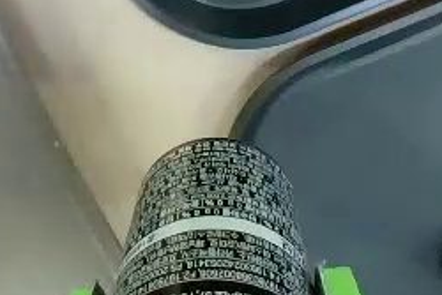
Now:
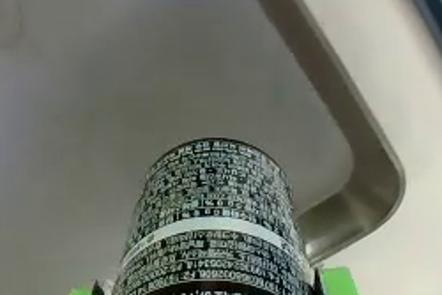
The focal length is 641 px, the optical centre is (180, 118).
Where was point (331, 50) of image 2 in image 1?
hidden
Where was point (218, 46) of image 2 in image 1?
[42, 254]
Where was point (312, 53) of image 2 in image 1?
hidden
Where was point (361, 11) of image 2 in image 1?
hidden
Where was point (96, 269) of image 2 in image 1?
out of view
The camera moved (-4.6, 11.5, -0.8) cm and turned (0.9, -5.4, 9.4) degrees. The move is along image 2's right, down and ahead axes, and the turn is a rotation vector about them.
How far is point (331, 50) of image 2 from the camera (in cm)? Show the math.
Match in image 1: hidden, so can't triangulate
Estimated depth ≈ 31.0 cm
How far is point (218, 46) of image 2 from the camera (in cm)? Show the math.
Match in image 1: (42, 254)
Lens distortion: too large to triangulate
Estimated depth ≈ 31.7 cm
